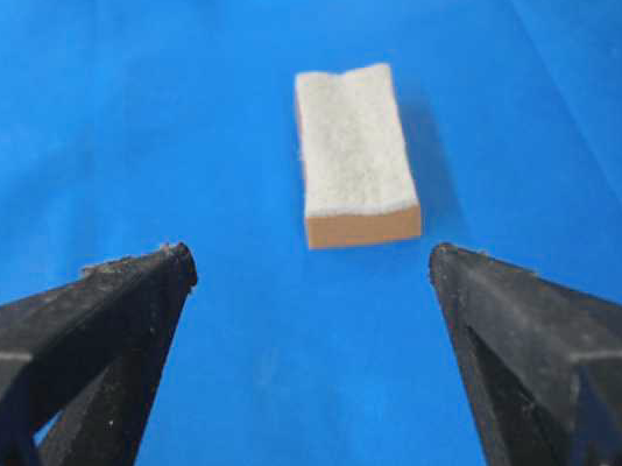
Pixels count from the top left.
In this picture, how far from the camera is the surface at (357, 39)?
approx. 49.0 cm
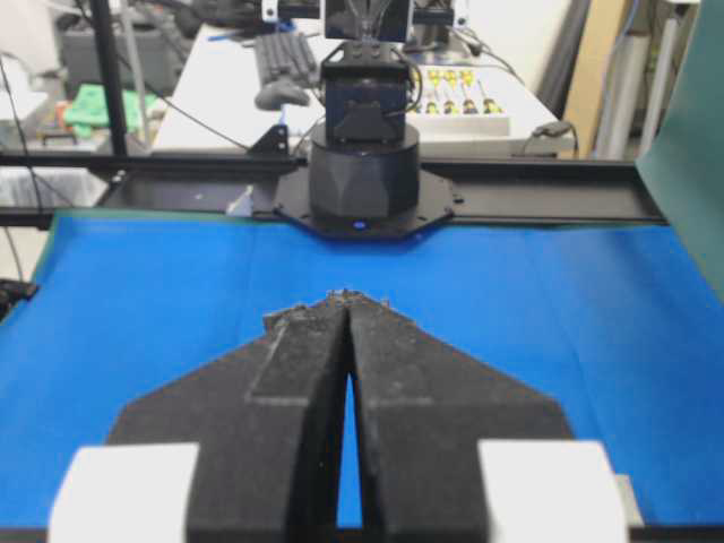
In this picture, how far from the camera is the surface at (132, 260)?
approx. 73.8 cm
